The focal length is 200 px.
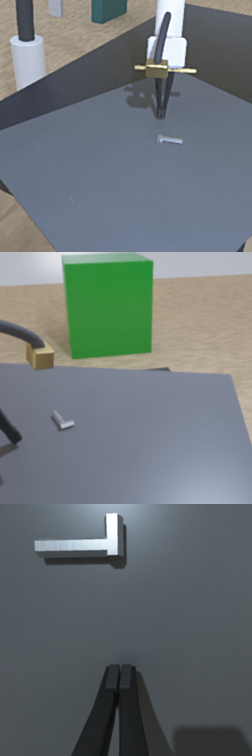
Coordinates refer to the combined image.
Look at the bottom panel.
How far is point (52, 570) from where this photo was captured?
114 mm

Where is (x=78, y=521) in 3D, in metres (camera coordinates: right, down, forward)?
(-0.025, -0.057, 0.109)

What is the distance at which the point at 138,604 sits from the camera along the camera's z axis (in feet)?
0.36

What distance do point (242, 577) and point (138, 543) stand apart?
2.26 inches

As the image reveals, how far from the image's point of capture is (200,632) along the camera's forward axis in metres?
0.11

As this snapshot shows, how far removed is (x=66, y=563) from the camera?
0.11m

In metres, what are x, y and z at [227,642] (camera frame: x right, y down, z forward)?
(0.056, 0.007, 0.106)

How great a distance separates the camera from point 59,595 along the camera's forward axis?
116mm

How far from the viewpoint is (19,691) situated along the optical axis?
12.7 cm

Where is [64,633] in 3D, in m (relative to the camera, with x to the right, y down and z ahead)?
(-0.035, 0.002, 0.118)

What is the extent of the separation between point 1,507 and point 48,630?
0.07m

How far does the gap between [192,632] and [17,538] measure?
0.11m

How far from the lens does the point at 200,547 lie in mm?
102

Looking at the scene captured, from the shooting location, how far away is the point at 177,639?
11.0 cm

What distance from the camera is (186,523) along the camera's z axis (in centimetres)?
10.1

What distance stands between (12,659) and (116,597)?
73 millimetres
